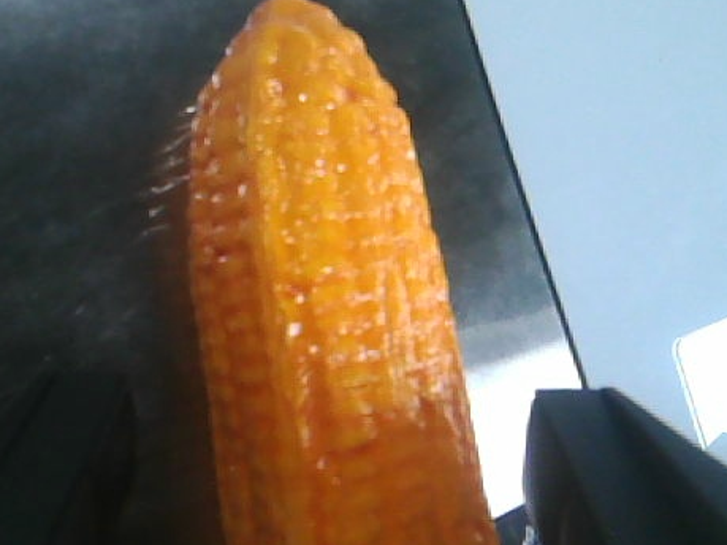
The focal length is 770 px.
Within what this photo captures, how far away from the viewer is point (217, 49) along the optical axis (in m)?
0.152

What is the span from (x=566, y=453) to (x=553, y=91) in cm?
16.4

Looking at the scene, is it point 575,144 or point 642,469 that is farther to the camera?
point 575,144

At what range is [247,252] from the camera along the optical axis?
4.58 inches

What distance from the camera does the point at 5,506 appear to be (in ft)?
0.265

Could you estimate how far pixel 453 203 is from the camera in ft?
0.558

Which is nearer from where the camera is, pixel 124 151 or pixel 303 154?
pixel 303 154

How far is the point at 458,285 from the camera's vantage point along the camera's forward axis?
16.8cm

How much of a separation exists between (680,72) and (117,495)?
229 millimetres

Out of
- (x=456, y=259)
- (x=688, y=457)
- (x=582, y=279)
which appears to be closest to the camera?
(x=688, y=457)

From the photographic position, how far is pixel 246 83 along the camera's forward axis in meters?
0.121

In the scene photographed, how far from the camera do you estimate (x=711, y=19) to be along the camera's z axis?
26.9cm

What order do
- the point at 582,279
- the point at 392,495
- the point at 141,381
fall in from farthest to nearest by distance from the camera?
the point at 582,279 → the point at 141,381 → the point at 392,495

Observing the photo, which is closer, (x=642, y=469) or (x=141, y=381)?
(x=642, y=469)

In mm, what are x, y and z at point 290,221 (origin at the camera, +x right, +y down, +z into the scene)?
(-11, -8, 114)

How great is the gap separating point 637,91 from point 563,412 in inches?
6.96

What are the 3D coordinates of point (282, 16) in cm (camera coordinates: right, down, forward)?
(-1.4, -4.3, 13.0)

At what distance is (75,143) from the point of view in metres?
0.139

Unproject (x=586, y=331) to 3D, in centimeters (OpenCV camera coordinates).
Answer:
(6.5, 1.7, 23.1)

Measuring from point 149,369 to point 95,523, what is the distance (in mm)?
48

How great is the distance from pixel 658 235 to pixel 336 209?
16.1cm

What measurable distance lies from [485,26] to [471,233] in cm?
8.7

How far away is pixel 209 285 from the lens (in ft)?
0.401
